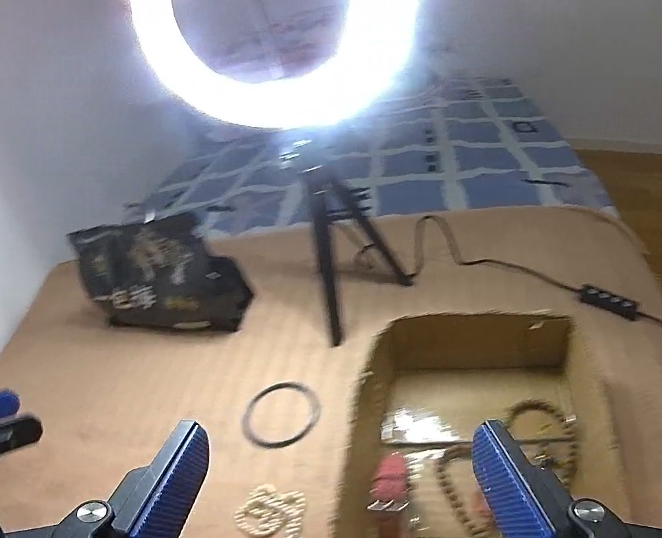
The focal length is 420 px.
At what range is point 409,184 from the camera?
0.720 metres

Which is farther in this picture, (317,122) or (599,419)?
(317,122)

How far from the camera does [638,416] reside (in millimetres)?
275

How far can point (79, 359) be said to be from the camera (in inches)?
19.62

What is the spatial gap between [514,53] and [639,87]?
1.789 feet

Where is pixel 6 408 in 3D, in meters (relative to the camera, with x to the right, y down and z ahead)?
(-0.220, 0.086, 0.210)

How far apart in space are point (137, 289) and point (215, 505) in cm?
29.6

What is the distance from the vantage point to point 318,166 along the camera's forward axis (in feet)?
1.292

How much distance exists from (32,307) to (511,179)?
0.897 metres

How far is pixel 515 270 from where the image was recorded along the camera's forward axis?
0.462 metres

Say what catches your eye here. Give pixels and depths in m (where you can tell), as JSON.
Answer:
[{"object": "open cardboard box", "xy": [352, 475], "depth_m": 0.253}, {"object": "black tripod", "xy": [328, 263], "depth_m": 0.421}, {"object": "brown bead necklace", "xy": [544, 427]}]

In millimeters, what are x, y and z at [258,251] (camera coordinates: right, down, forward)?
(-107, -27, 615)

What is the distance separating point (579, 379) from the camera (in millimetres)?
281

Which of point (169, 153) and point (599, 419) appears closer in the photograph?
point (599, 419)

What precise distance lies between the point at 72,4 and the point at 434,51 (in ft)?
2.960

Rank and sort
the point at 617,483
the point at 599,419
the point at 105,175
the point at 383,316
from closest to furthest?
the point at 617,483, the point at 599,419, the point at 383,316, the point at 105,175

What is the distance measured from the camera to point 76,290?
0.652 metres

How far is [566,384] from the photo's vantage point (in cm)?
30.4
